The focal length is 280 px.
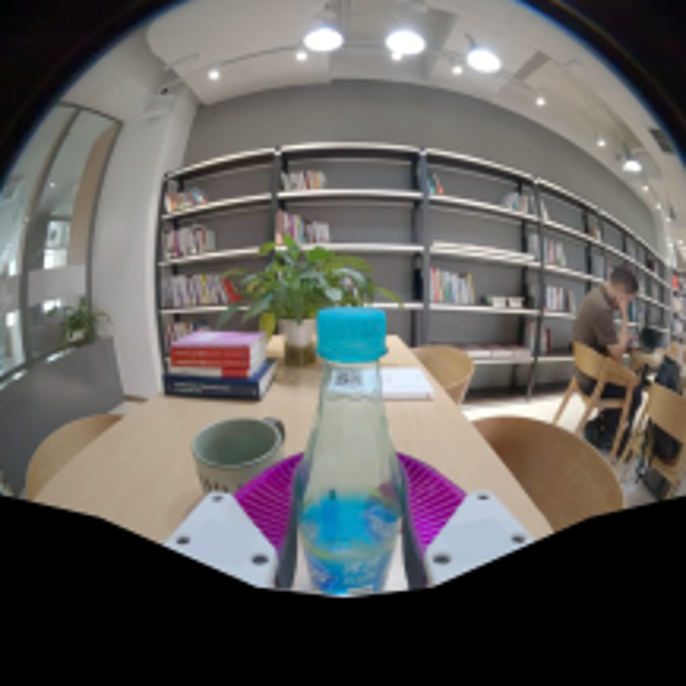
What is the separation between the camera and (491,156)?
1.913 metres

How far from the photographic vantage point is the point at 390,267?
7.101 feet

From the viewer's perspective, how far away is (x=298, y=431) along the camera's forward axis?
0.442 metres

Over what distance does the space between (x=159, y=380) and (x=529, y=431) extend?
2.558m

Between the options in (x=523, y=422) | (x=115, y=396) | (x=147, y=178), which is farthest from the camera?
(x=115, y=396)

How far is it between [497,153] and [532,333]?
1.821 m

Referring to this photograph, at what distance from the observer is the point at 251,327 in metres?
2.248

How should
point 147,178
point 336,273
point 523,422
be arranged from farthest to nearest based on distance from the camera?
point 147,178 > point 336,273 > point 523,422

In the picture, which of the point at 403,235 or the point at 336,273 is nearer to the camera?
the point at 336,273

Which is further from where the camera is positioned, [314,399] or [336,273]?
[336,273]

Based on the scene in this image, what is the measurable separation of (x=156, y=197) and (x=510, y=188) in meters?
3.243

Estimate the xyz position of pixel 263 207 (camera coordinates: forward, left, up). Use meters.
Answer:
(2.053, 0.664, 1.141)

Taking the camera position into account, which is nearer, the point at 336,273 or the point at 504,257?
the point at 336,273

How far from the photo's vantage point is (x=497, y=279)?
2149 millimetres

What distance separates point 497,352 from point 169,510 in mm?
2306

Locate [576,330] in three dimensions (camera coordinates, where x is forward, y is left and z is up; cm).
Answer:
(121.9, -142.7, 8.4)

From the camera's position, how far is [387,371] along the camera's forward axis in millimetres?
682

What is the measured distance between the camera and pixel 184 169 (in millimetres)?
1717

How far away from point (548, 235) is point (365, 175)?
189.7 cm

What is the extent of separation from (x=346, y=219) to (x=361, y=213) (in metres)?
0.139

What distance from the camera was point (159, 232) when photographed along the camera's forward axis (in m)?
1.831

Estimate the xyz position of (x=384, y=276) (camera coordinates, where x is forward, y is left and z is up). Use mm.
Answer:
(2181, -332, 539)

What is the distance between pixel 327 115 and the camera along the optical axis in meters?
1.881
